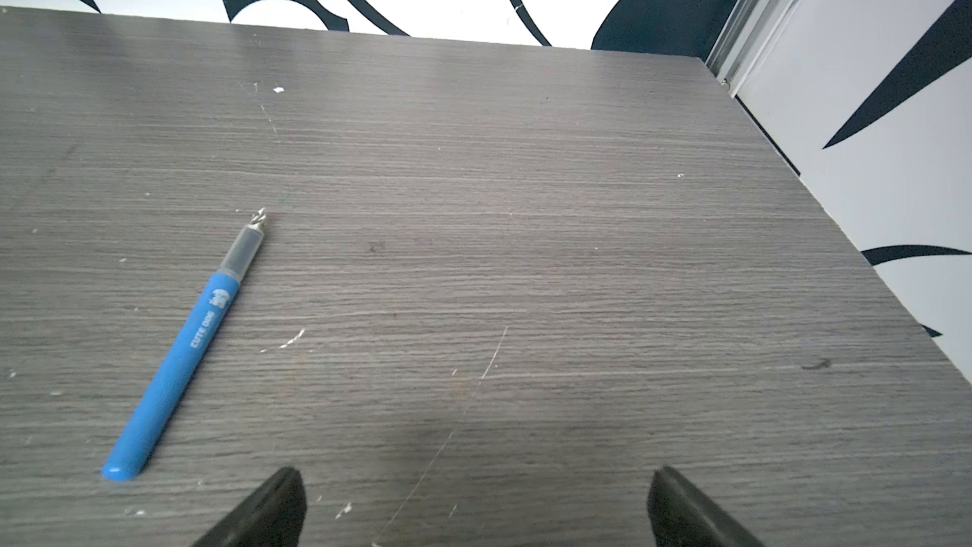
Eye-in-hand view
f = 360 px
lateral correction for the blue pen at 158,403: left
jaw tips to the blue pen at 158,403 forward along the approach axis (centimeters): 4.2
